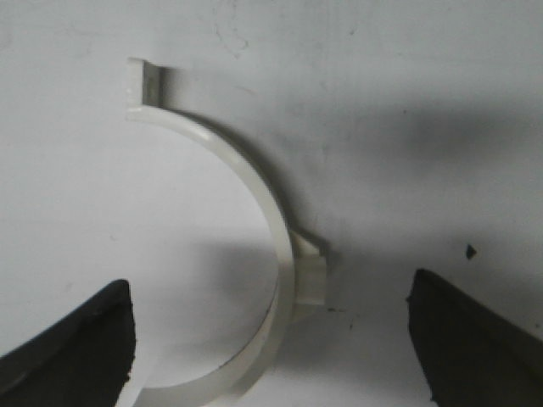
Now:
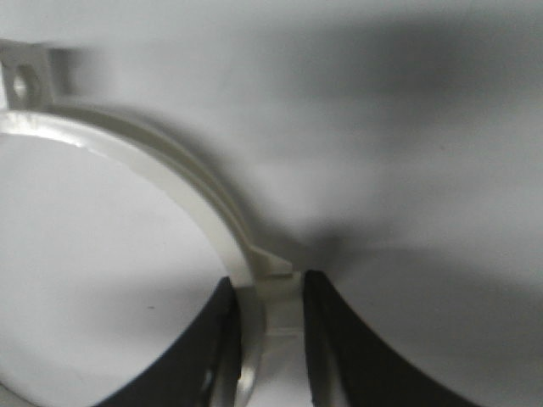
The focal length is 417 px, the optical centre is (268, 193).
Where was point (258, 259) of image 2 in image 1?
moved
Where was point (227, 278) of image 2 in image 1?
on the gripper
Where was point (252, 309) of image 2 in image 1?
moved
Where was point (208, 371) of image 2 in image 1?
on the gripper
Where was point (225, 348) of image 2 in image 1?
on the gripper
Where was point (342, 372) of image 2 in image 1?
on the gripper
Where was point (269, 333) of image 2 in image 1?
moved
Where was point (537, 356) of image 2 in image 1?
out of view
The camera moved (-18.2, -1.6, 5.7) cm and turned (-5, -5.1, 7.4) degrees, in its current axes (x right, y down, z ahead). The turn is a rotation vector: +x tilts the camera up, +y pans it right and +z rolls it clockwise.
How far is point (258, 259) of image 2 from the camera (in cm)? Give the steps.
Match in image 1: it moved, so can't triangulate
Depth by eye: about 11.7 cm
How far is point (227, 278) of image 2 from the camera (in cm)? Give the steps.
Match in image 1: it moves with the camera, so can't triangulate
Depth by eye: about 11.1 cm
